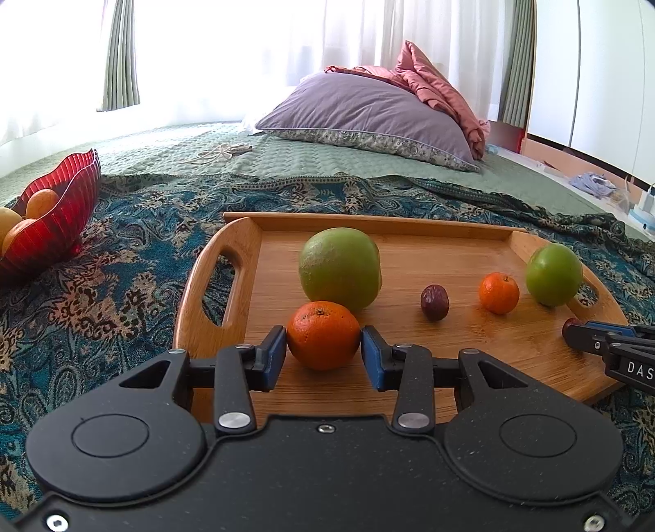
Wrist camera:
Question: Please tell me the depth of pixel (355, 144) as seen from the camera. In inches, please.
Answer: 34.4in

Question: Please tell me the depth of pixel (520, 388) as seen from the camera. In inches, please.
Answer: 2.6in

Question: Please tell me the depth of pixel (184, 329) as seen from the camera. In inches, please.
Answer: 5.9in

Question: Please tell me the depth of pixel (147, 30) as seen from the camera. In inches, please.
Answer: 42.4in

